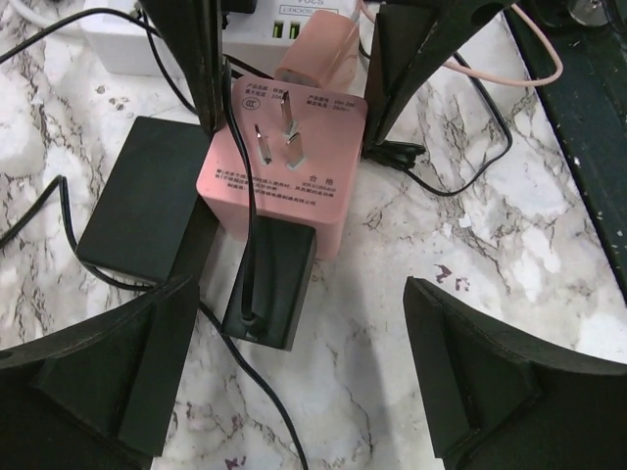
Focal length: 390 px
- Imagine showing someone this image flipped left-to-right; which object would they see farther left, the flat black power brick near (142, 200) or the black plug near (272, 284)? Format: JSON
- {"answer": "the black plug"}
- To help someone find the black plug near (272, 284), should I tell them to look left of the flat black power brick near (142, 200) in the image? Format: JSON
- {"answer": "no"}
